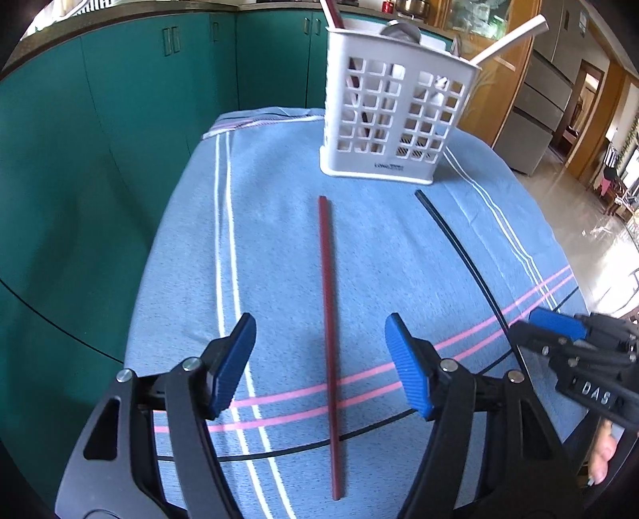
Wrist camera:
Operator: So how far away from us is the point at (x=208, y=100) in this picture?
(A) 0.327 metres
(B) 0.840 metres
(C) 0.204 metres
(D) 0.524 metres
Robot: B
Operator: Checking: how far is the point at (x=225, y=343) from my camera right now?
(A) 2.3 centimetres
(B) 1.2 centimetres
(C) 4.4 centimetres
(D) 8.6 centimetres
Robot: D
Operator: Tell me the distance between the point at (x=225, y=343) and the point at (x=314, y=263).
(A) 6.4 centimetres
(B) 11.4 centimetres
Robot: B
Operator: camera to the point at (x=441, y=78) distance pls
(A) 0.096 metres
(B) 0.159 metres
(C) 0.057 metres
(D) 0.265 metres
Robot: B
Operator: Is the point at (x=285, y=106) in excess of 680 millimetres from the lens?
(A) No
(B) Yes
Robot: B
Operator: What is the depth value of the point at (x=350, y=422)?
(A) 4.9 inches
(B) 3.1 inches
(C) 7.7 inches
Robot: A
